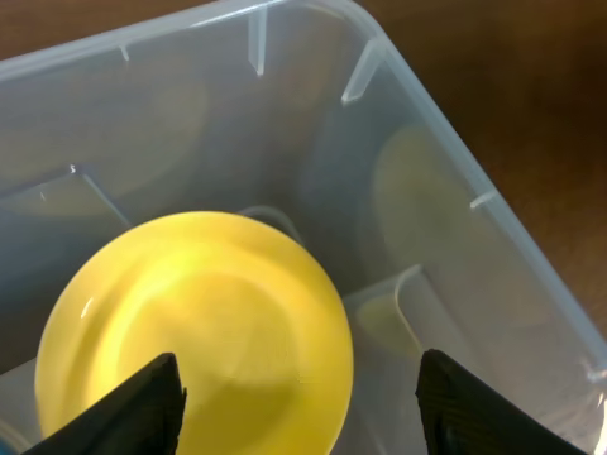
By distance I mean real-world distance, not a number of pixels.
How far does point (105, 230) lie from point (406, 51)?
0.25 metres

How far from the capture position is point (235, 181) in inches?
8.25

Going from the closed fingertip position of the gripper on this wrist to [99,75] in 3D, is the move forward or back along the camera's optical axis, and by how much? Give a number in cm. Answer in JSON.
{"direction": "forward", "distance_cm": 2.0}

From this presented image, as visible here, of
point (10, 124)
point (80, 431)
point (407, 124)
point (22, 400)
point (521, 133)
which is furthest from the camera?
point (521, 133)

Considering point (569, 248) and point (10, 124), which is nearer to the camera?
point (10, 124)

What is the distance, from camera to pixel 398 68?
5.09 inches

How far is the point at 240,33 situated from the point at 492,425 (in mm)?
124

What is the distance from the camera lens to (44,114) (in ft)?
0.38

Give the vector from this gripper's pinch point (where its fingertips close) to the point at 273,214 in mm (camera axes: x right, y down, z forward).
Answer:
(-17, -42, 149)

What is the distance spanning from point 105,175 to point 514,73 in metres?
0.31

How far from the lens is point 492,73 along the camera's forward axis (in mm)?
318

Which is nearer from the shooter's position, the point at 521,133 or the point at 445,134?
the point at 445,134

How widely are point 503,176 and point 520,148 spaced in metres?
0.03

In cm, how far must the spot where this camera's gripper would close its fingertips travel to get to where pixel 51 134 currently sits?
10.2

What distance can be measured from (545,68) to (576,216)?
131 millimetres

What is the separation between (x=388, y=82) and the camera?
0.436 feet

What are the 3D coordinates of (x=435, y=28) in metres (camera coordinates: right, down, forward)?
(0.106, -0.160, 0.328)

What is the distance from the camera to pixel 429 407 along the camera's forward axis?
0.292 ft

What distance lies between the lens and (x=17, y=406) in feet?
0.63

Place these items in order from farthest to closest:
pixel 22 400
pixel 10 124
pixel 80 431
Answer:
1. pixel 22 400
2. pixel 10 124
3. pixel 80 431

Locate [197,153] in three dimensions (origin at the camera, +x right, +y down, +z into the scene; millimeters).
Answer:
(-44, -31, 172)

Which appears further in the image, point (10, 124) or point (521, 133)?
point (521, 133)

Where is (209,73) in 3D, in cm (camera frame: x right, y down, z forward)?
(-3.1, -5.1, 13.7)

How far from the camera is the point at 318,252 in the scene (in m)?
0.23

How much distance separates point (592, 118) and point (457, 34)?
0.407ft

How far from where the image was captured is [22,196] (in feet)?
0.45

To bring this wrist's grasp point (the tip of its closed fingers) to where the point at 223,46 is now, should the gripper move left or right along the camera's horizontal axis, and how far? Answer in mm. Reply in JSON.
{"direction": "left", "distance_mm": 25}
